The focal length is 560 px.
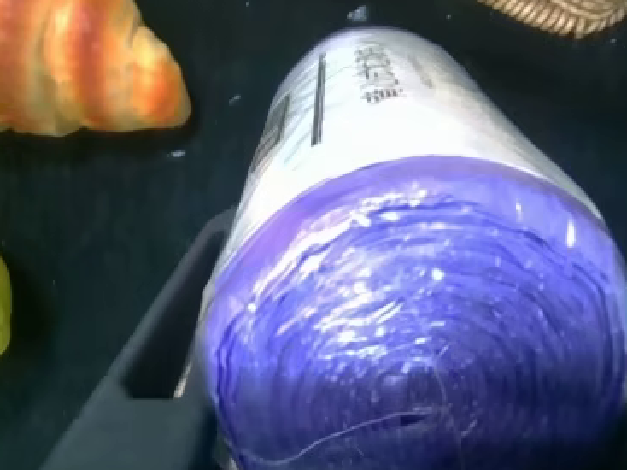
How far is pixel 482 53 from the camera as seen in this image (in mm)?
188

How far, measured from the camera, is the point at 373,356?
2.68 inches

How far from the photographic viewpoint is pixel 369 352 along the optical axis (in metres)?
0.068

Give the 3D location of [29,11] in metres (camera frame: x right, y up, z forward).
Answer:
(-0.082, 0.065, 0.167)

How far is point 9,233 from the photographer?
0.208 meters

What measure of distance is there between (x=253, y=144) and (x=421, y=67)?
0.088 meters

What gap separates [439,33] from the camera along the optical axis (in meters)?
0.190

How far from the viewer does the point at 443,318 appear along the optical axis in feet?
0.218

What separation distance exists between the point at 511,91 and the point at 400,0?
0.162 feet

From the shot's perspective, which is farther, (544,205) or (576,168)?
(576,168)

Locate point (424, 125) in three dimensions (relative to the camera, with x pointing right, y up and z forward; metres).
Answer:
(0.016, 0.016, 0.080)

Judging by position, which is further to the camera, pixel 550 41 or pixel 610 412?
pixel 550 41

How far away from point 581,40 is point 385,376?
16.5 centimetres

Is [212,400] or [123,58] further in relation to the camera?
[123,58]

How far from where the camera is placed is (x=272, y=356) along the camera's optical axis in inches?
2.77

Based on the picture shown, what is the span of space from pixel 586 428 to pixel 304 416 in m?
0.039

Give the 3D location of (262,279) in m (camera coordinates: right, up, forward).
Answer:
(-0.006, -0.006, 0.069)

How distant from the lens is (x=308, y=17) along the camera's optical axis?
0.641ft

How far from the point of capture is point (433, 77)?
11.3cm

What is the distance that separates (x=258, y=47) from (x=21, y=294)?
0.124 metres

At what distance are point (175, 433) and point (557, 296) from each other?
5.2 cm
